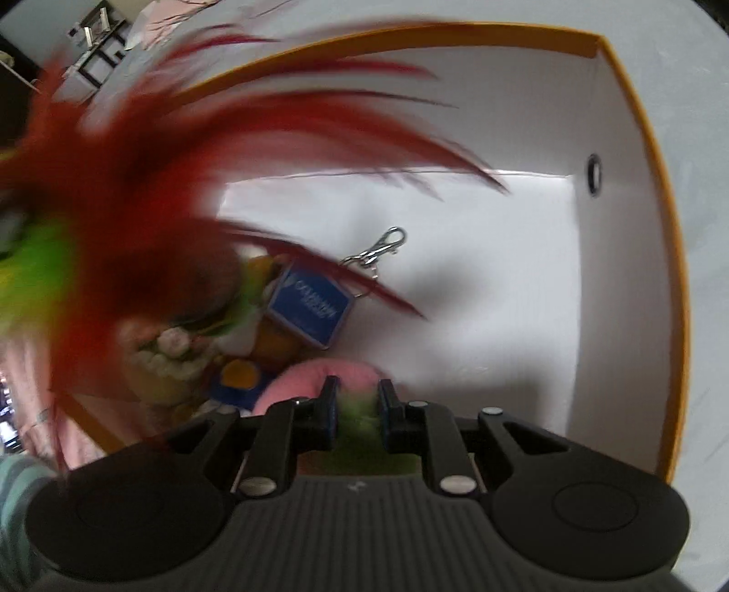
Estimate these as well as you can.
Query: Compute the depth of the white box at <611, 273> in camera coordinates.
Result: Approx. 12 cm.
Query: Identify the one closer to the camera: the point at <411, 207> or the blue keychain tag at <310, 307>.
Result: The blue keychain tag at <310, 307>.
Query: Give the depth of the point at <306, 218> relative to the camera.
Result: Approx. 25 cm.
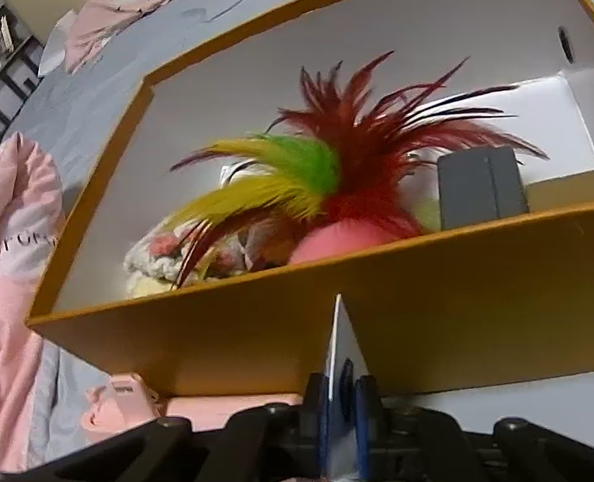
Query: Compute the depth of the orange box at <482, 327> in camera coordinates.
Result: Approx. 16 cm.
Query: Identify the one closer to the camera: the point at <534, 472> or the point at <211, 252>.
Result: The point at <534, 472>.
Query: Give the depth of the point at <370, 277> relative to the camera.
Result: Approx. 15 cm.
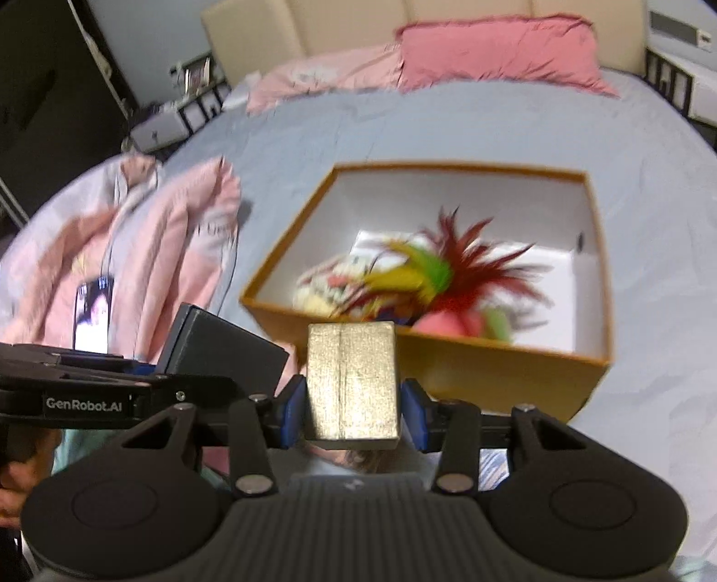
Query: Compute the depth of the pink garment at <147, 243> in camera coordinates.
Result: Approx. 42 cm.
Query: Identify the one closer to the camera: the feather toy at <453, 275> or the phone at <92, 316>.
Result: The feather toy.
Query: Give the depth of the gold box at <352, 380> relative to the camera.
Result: Approx. 13 cm.
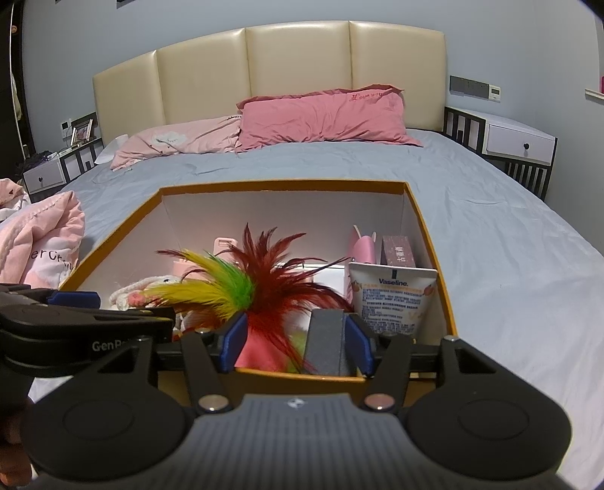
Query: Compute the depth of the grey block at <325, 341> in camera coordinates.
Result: Approx. 16 cm.
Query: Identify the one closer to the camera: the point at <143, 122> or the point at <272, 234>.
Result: The point at <272, 234>.
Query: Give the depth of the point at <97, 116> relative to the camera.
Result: Approx. 117 cm.
